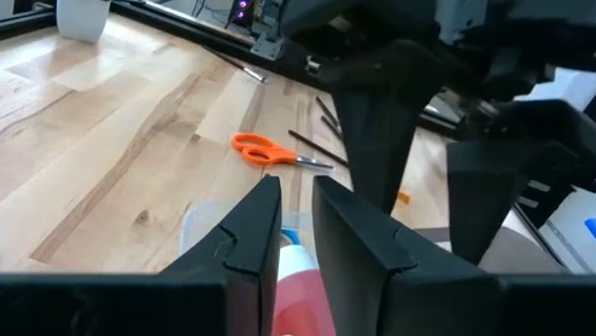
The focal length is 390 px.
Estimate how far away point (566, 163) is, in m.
0.20
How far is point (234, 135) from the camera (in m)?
0.46
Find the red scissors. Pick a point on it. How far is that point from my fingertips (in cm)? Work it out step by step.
Where the fingertips would meet: at (298, 190), depth ≈ 11.0 cm
Red scissors: at (261, 150), depth ≈ 45.2 cm
Ahead = object depth - fingertip depth = 45.2 - 11.0 = 34.2 cm
Right of the fingertips ≈ -1.2 cm
Down from the fingertips ≈ 1.3 cm
Distance = √(ahead² + right² + down²) = √(34.2² + (-1.2)² + 1.3²) = 34.2 cm
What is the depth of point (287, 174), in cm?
44.0
